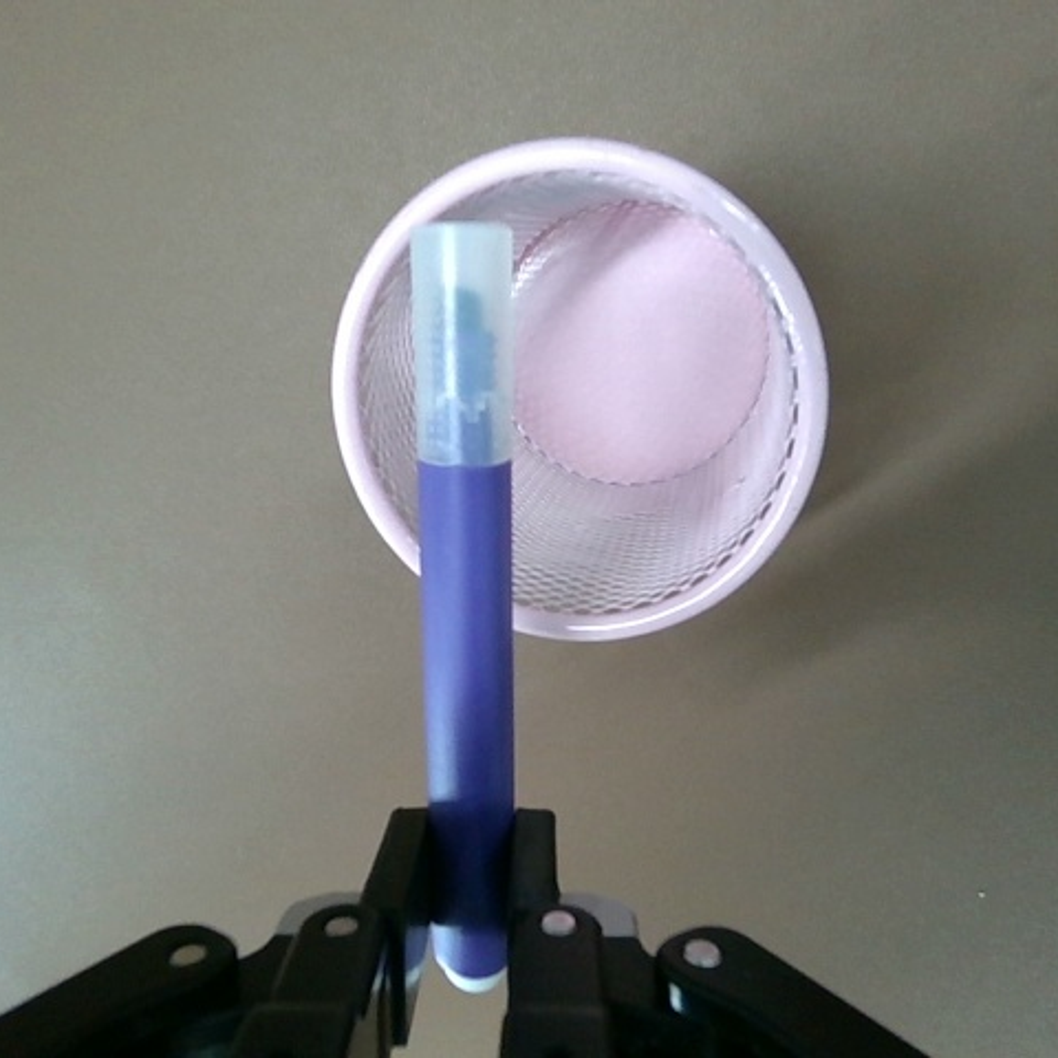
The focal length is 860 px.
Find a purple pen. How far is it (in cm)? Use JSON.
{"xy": [466, 642], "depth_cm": 14.1}
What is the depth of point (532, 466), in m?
0.249
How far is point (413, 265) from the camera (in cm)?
13.4
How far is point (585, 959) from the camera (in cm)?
10.9
